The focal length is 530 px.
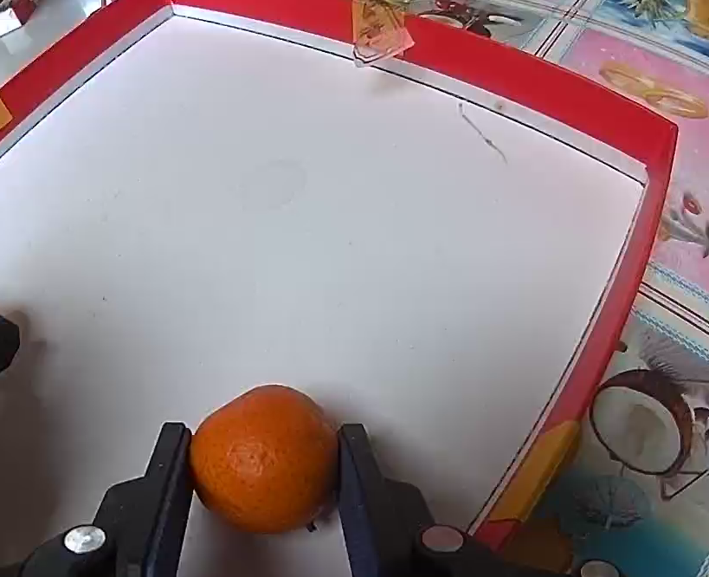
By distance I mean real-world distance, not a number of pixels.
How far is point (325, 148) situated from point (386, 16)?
0.192 ft

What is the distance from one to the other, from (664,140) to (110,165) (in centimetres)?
20.7

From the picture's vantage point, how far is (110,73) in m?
0.23

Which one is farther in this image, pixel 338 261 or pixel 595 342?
pixel 338 261

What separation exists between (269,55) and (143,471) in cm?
18.4

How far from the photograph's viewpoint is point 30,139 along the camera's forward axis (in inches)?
8.47

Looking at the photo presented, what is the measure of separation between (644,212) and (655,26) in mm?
160

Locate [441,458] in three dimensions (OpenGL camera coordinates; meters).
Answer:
(0.023, -0.042, -0.128)

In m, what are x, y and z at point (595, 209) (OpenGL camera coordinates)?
(0.081, 0.026, -0.165)

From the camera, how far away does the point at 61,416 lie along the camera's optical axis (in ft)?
0.45

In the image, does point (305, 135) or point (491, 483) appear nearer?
point (491, 483)

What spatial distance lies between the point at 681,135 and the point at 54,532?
263 mm

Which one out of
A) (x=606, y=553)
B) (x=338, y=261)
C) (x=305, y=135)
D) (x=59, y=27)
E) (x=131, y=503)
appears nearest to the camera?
(x=131, y=503)

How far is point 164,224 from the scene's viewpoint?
0.573ft

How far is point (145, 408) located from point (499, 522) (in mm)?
98

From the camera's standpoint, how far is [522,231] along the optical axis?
162 mm

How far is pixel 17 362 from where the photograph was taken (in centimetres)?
14.9

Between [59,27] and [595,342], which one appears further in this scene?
[59,27]

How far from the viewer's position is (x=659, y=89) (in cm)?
20.1

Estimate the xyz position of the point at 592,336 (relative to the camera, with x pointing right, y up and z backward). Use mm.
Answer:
(64, -12, -132)

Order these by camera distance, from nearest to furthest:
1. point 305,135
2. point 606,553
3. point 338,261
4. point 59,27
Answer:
point 606,553, point 338,261, point 305,135, point 59,27

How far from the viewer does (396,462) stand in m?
0.13

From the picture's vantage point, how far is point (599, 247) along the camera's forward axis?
15.7cm
